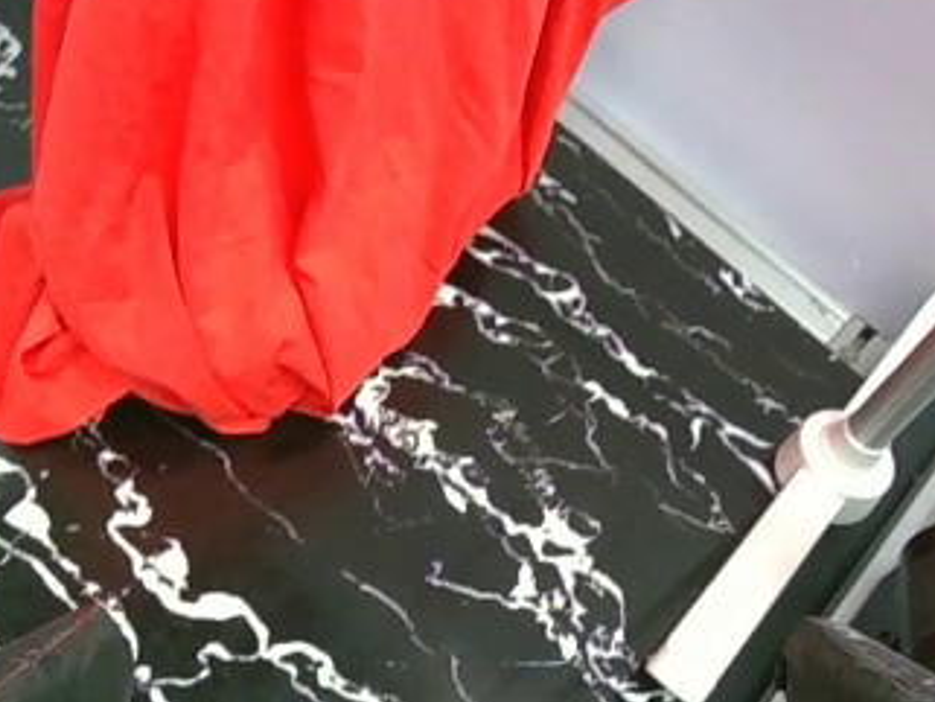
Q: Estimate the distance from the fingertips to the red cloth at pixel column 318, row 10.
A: 364 mm
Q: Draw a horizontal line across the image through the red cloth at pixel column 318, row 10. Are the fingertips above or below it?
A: below
